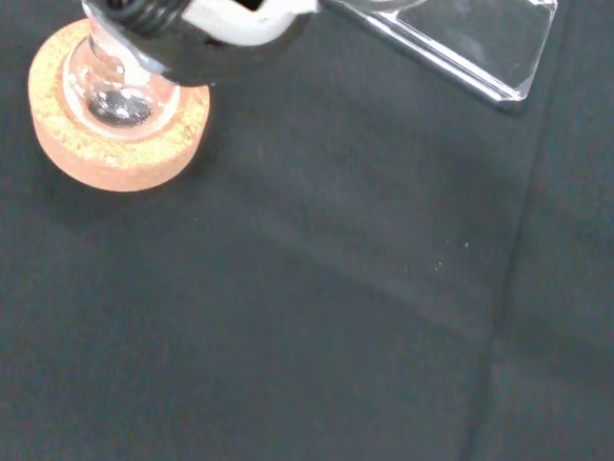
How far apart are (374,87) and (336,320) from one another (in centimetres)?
14.1

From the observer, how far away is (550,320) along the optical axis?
1.181ft

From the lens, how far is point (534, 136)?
0.400 meters

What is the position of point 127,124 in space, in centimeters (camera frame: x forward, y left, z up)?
(28.5, 7.9, 4.7)

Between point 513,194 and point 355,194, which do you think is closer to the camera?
point 355,194

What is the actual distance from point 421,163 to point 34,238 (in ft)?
0.675

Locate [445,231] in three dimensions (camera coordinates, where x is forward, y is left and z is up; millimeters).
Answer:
(357, -77, 0)

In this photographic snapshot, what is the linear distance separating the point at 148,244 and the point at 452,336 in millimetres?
162

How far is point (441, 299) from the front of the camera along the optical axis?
1.122 ft

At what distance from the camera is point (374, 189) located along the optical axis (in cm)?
35.1

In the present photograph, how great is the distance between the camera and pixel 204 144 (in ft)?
1.073

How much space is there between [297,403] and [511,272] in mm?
146

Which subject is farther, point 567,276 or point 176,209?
point 567,276

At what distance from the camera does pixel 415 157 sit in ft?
1.202

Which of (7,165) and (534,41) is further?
(534,41)

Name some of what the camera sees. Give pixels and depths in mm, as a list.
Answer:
- flask (122, 99): 280 mm

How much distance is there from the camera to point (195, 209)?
1.031 feet

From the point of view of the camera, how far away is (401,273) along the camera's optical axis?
339 millimetres
